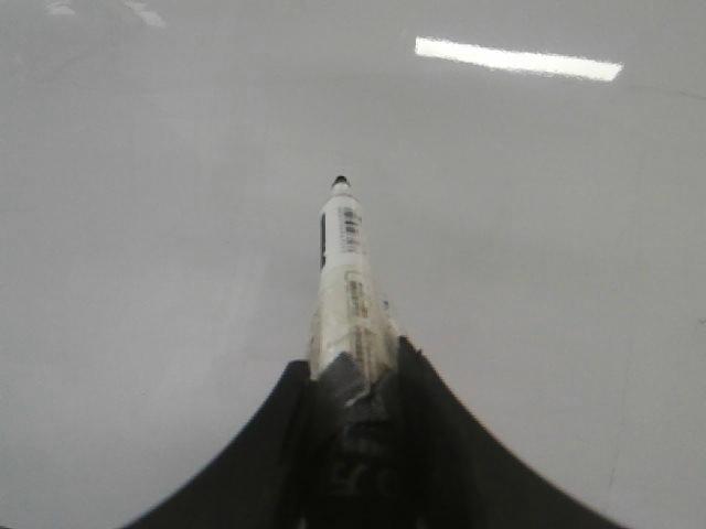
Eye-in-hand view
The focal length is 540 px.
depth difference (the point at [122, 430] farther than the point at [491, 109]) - 9 centimeters
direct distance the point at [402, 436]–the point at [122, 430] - 31 centimeters
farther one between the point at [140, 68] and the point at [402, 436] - the point at [140, 68]
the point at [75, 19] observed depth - 28 centimeters
